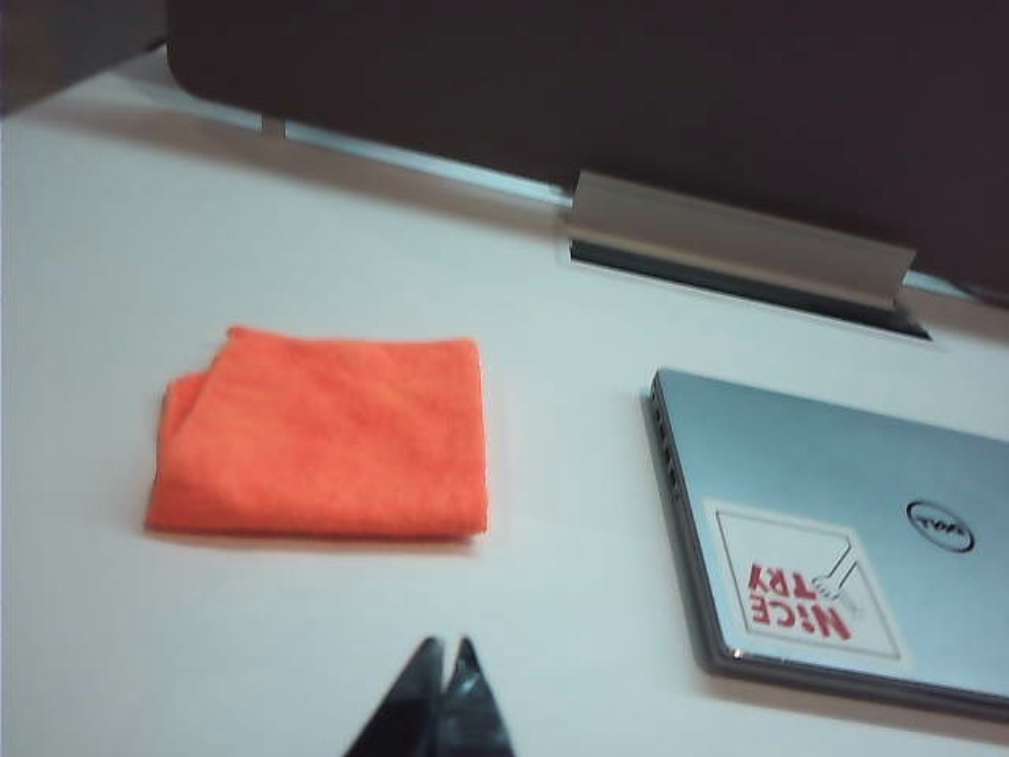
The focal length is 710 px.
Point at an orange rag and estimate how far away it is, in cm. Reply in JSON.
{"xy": [323, 437], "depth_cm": 37.9}
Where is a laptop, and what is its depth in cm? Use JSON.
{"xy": [842, 532], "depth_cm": 40.3}
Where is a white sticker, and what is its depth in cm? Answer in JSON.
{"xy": [807, 592], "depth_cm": 35.9}
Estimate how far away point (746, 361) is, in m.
0.594
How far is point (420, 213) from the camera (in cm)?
68.9
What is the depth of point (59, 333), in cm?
42.1
